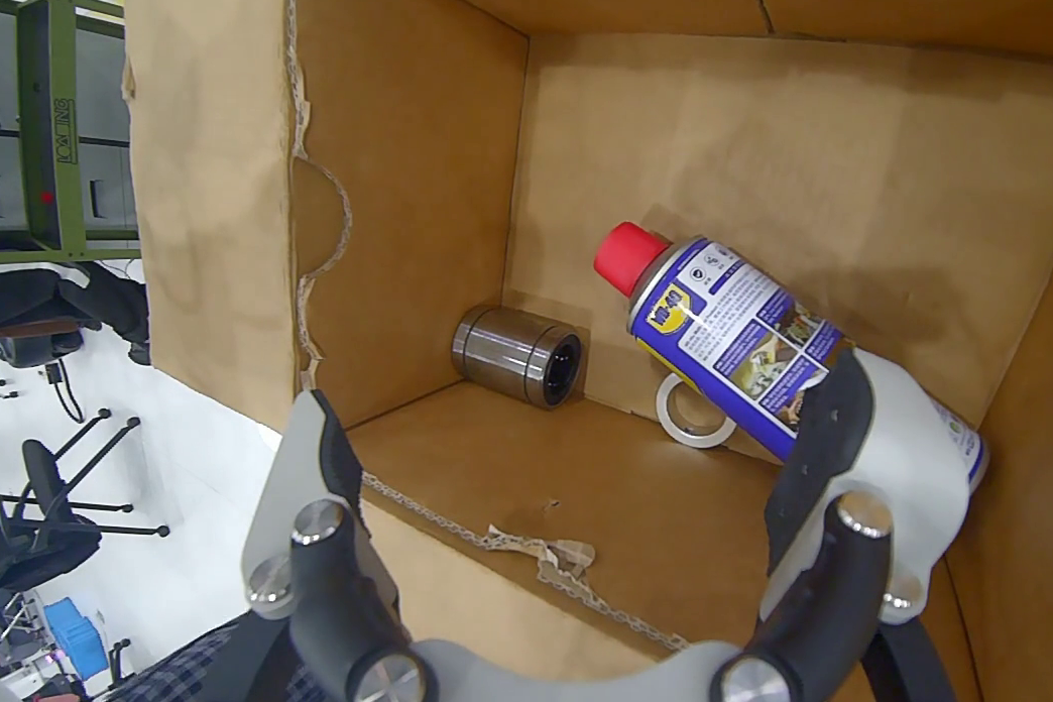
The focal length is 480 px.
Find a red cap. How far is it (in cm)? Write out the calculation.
Location: (630, 249)
Edge pixels: (606, 279), (646, 231)
Apparent size = √((646 - 606)² + (279 - 231)²) = 62 px
Physical size ≈ 3.1 cm
Distance from the camera = focal length · physical size / apparent size = 480 · 3.1 / 62 = 24.0 cm
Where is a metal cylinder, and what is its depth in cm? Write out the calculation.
Location: (527, 357)
Edge pixels: (457, 329), (577, 375)
Apparent size = √((577 - 457)² + (375 - 329)²) = 129 px
Physical size ≈ 8.1 cm
Distance from the camera = focal length · physical size / apparent size = 480 · 8.1 / 129 = 30.1 cm
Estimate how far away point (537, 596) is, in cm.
18.0
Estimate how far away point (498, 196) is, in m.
0.305
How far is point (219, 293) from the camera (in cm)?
22.9
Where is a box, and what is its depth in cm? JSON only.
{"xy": [961, 98], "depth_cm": 19.6}
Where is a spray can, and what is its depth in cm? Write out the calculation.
Location: (706, 313)
Edge pixels: (677, 372), (755, 268)
Apparent size = √((755 - 677)² + (372 - 268)²) = 130 px
Physical size ≈ 6.0 cm
Distance from the camera = focal length · physical size / apparent size = 480 · 6.0 / 130 = 22.2 cm
